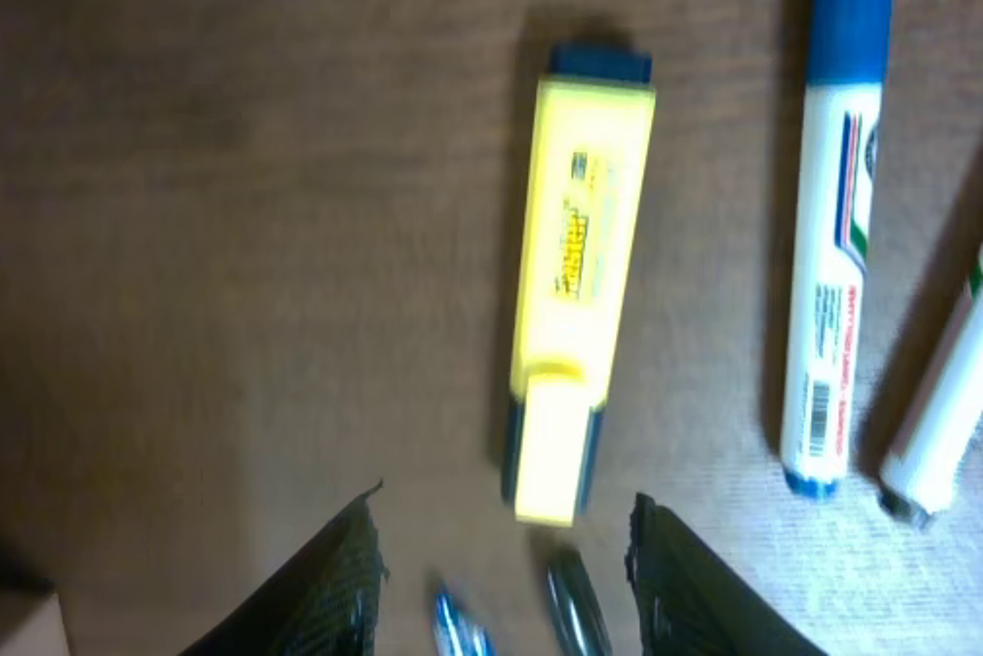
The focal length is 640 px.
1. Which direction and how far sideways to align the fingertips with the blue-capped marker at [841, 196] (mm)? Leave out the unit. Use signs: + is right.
72
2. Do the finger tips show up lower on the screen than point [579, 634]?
no
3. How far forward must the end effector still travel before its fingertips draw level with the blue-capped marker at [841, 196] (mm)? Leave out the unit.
63
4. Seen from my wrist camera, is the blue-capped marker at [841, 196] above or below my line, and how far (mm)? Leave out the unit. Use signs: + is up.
35
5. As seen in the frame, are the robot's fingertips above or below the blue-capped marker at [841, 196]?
below
